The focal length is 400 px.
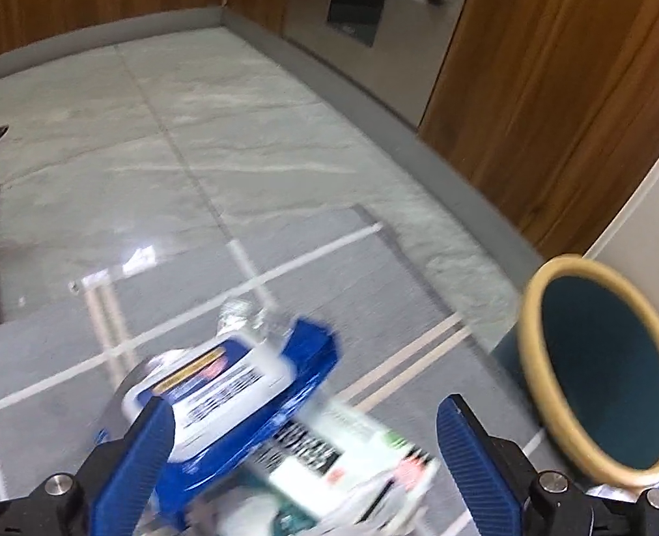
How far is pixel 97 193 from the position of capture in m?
0.665

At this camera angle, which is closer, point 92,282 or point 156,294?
point 156,294

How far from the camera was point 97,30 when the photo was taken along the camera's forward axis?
1068mm

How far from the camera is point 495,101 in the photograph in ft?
2.031

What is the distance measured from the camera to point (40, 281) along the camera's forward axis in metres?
0.521

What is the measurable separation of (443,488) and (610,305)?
0.329m

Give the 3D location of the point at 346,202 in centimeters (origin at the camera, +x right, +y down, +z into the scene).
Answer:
(3.3, -12.9, 77.8)

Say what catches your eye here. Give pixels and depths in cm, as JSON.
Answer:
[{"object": "blue-and-white plastic wipes pack", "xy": [240, 396], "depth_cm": 21.3}, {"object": "grey checked mat", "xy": [38, 357], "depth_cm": 23.7}]

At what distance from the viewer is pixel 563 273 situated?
38.1 cm

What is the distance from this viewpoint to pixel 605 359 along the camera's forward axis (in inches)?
16.83

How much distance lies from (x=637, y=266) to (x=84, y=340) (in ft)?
1.961

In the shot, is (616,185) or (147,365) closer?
(147,365)

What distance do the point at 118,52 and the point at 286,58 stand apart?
23.70 inches

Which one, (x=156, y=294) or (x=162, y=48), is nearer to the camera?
(x=156, y=294)

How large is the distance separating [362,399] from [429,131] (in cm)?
65.2

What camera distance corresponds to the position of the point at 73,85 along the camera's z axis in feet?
3.053

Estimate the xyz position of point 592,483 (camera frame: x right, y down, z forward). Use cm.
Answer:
(22.9, 17.5, 25.0)

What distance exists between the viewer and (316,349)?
235mm
